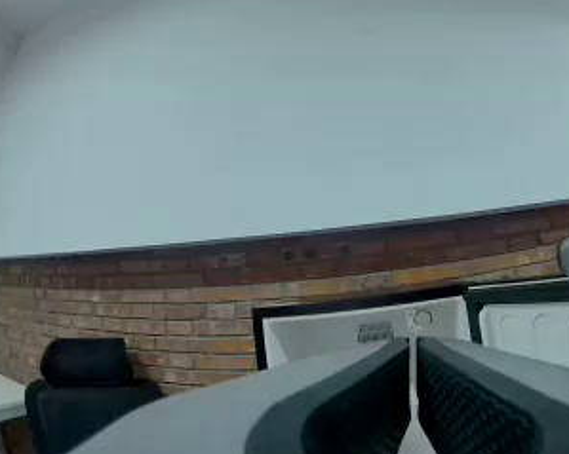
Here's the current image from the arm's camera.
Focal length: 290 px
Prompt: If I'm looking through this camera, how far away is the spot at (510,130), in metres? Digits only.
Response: 0.693

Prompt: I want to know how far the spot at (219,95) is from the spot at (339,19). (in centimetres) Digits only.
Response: 54.4

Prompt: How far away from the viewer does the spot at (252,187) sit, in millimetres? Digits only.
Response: 942

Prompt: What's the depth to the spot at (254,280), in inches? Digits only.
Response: 40.9

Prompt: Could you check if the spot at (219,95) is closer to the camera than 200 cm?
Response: Yes.

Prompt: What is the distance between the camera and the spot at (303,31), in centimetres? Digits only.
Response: 101.3

